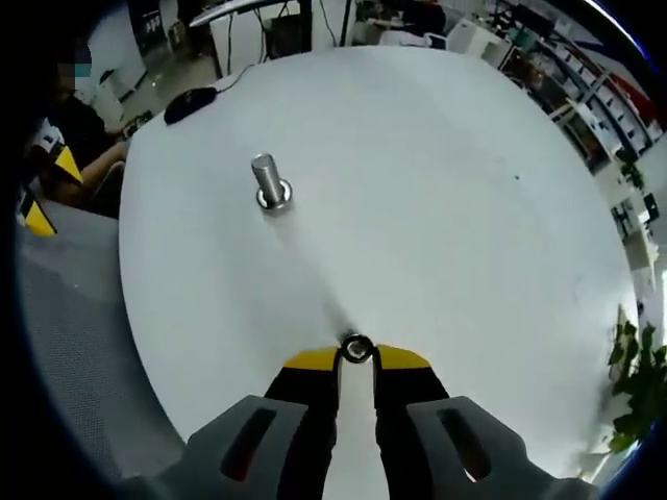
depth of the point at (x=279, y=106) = 10 inches
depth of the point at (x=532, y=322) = 8 inches
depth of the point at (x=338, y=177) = 9 inches
